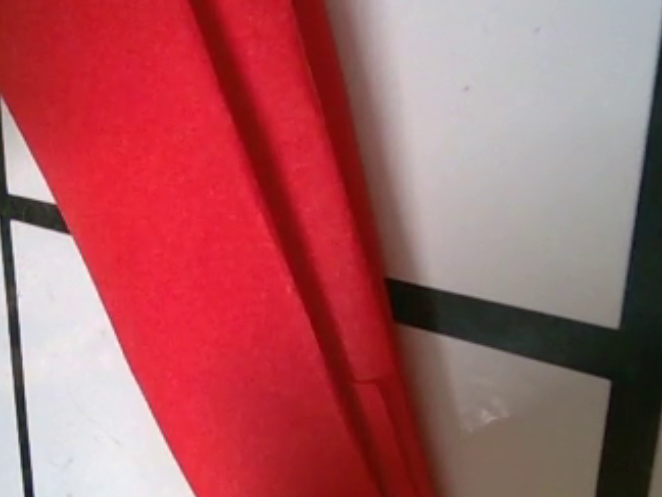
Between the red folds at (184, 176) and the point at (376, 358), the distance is 3 cm.
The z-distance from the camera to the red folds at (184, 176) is 8 cm.
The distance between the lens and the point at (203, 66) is 8 cm.
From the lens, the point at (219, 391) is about 9 cm away.
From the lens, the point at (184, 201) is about 8 cm away.
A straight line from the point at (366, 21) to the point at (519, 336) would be 3 cm long.
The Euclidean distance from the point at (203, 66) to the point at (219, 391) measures 3 cm.
